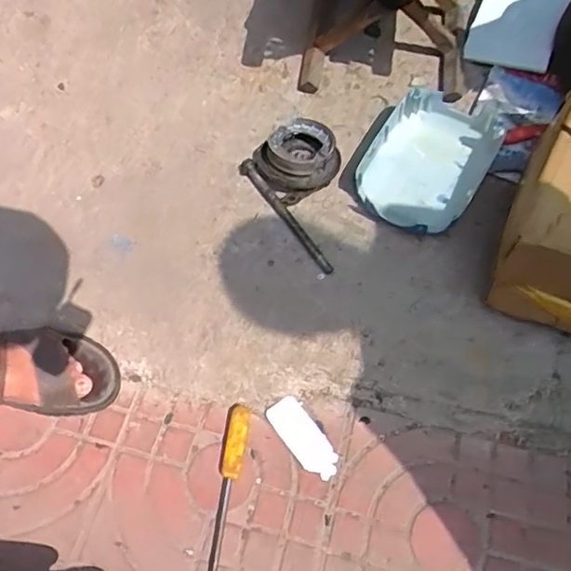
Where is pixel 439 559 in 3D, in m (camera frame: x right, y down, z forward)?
(0.194, 0.344, 0.715)

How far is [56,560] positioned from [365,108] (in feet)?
2.825

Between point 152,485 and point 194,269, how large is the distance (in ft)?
1.015

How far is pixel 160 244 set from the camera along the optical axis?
886mm

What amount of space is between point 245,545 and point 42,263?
0.507m

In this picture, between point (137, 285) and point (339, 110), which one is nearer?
point (137, 285)

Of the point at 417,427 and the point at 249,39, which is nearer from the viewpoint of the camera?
the point at 417,427

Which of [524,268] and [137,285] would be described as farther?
[137,285]

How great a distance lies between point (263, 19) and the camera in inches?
43.74

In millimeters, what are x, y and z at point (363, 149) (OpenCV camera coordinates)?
(135, -236, 986)

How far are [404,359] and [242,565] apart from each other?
34.1 centimetres

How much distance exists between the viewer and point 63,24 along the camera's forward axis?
1.123 m

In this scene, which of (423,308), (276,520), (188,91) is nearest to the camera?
(276,520)

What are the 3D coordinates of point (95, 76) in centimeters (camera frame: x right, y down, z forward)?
(-36.2, -39.7, 108.1)

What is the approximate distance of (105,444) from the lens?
2.565 ft

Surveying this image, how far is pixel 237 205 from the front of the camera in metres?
0.919

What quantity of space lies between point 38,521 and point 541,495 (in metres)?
0.659

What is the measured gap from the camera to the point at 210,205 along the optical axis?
35.87 inches

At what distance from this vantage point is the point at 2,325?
2.729ft

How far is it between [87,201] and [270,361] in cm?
40.5

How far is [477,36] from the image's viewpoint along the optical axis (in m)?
1.007

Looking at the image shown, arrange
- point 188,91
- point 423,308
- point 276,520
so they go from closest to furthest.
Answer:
point 276,520 → point 423,308 → point 188,91

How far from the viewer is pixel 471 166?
0.943 metres
